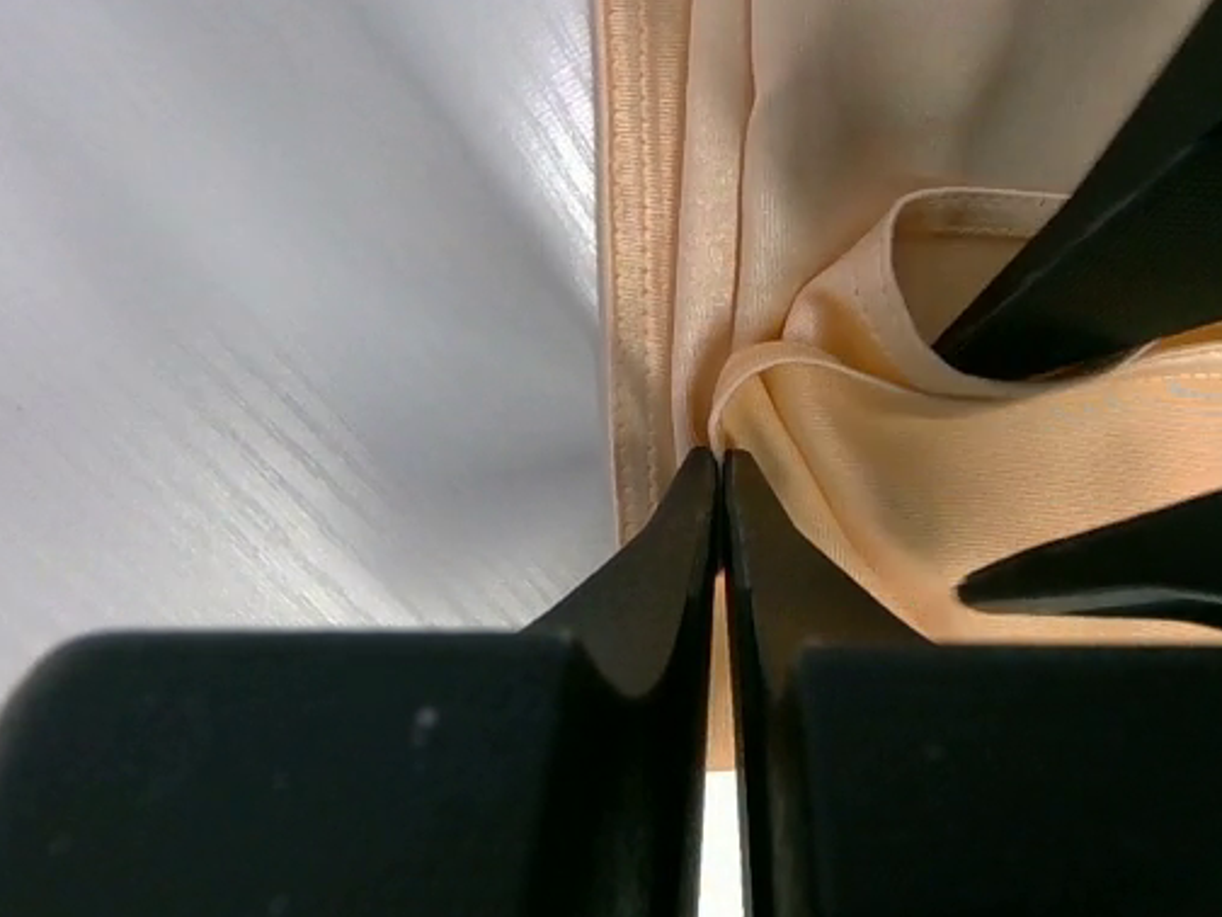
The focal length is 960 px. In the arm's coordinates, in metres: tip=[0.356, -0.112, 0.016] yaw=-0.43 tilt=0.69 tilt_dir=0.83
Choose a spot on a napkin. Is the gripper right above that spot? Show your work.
Napkin: at (1002, 42)
Going straight down, the gripper lands at: (708, 466)
Gap right in the image ≈ 0.047 m
Gap up in the image ≈ 0.066 m
Image right, in the arm's axes = (cos(yaw), sin(yaw)) = (cos(-0.43), sin(-0.43)) = (0.909, -0.417)
Image up, in the arm's axes = (-sin(yaw), cos(yaw)) = (0.417, 0.909)
Move = gap right × image right + gap up × image up = 0.047 × (0.909, -0.417) + 0.066 × (0.417, 0.909) = (0.070, 0.040) m
Target = tip + move = (0.356, -0.112) + (0.070, 0.040) = (0.426, -0.072) m
Length of the move = √(0.070² + 0.040²) = 0.081 m
Lined up (within 0.02 m)? 0.081 ≥ 0.02, so no
